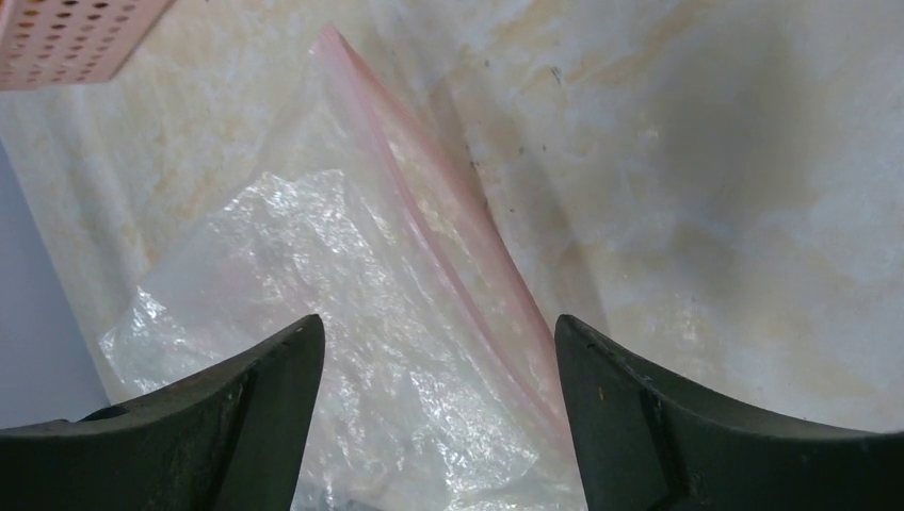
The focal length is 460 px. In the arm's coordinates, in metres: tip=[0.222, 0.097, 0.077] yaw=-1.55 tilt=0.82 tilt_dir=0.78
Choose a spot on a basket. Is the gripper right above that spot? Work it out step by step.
Basket: at (70, 39)
Where the gripper would land: (533, 268)
Error right in the image ≈ -0.314 m
Error up in the image ≈ 0.110 m
Image right, in the arm's axes = (cos(yaw), sin(yaw)) = (cos(-1.55), sin(-1.55)) = (0.021, -1.000)
Image up, in the arm's axes = (-sin(yaw), cos(yaw)) = (1.000, 0.021)
Move = error right × image right + error up × image up = -0.314 × (0.021, -1.000) + 0.110 × (1.000, 0.021) = (0.103, 0.316) m
Target = tip + move = (0.222, 0.097) + (0.103, 0.316) = (0.325, 0.413) m
Distance to move = √(0.103² + 0.316²) = 0.332 m
Lined up (within 0.02 m)? 0.332 ≥ 0.02, so no
